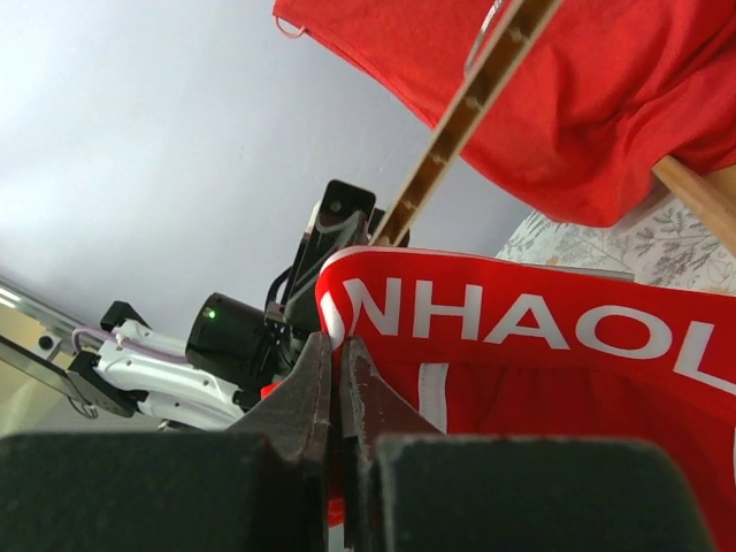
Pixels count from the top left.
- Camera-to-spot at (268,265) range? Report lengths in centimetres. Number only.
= 83.3
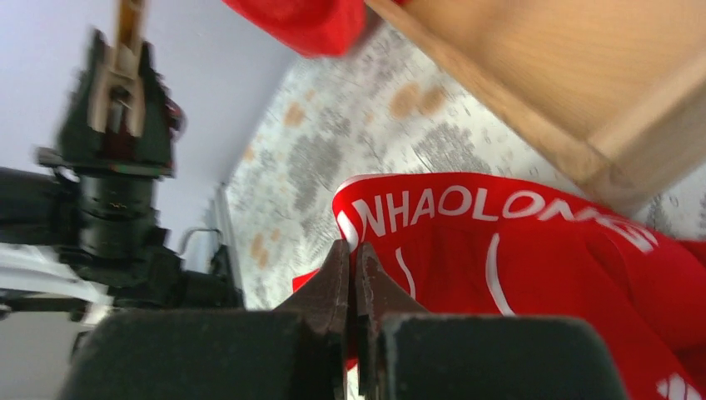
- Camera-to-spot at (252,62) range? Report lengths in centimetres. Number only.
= 67.2
